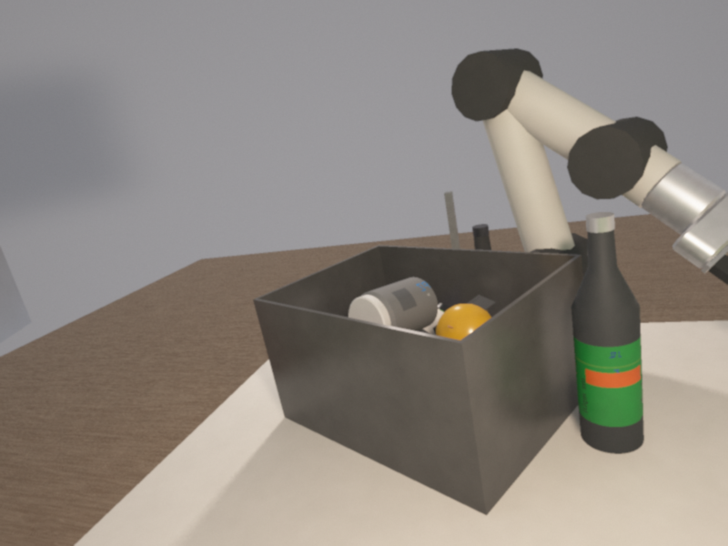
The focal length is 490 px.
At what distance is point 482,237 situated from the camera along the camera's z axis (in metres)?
0.923

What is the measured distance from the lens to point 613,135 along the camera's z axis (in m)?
0.654

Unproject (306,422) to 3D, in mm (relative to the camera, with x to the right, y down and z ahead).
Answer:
(-94, 244, 806)

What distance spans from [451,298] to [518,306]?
307mm

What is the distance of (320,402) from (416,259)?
0.323 meters

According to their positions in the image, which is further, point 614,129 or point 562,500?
point 614,129

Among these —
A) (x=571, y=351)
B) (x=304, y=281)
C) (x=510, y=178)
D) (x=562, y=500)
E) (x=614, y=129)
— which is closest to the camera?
(x=562, y=500)

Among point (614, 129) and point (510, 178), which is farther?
point (510, 178)

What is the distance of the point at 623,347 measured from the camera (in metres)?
0.581

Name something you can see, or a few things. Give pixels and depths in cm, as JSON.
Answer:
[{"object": "jar", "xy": [398, 305], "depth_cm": 70.9}, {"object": "bottle", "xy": [607, 348], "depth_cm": 58.4}]

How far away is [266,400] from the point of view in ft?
3.027

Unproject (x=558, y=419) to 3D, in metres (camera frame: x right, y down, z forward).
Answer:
(0.270, 0.203, 0.688)

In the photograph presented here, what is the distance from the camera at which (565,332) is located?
68.3 cm

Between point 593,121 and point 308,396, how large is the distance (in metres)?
0.578

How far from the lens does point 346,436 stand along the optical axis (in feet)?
2.399

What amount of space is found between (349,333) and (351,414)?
13.7 cm

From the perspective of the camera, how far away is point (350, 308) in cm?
73.3

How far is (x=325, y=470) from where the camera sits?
2.295 ft
